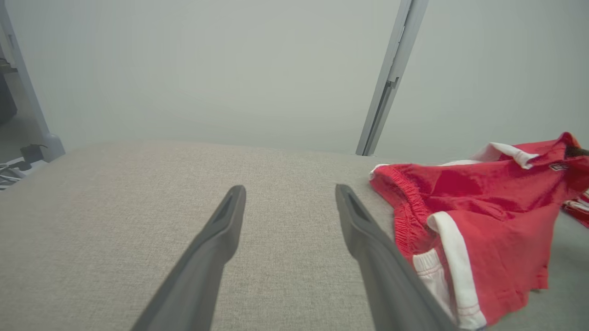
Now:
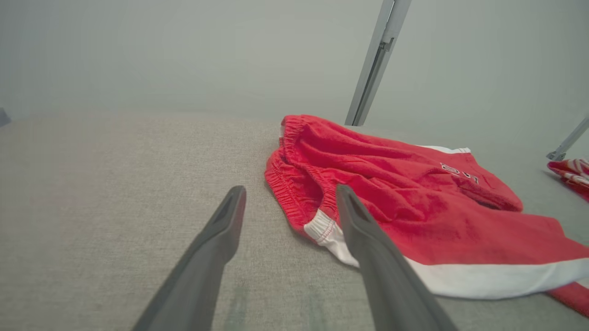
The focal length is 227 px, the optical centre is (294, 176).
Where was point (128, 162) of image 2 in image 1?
[176, 185]
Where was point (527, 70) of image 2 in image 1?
[530, 101]
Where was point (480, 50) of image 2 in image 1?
[482, 85]
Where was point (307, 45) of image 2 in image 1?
[321, 84]
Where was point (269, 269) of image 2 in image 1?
[287, 268]
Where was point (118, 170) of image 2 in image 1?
[169, 190]
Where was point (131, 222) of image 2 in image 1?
[183, 230]
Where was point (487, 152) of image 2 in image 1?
hidden
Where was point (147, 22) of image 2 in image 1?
[186, 68]
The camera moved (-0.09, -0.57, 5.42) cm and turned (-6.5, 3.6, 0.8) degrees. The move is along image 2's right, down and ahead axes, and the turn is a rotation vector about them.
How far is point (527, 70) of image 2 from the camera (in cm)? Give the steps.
In image 1: (530, 101)
Lens distortion: too large to triangulate
Depth by eye ≈ 70.0 cm
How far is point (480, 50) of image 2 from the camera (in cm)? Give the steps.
In image 1: (482, 85)
Lens distortion: too large to triangulate
Depth by eye ≈ 64.6 cm
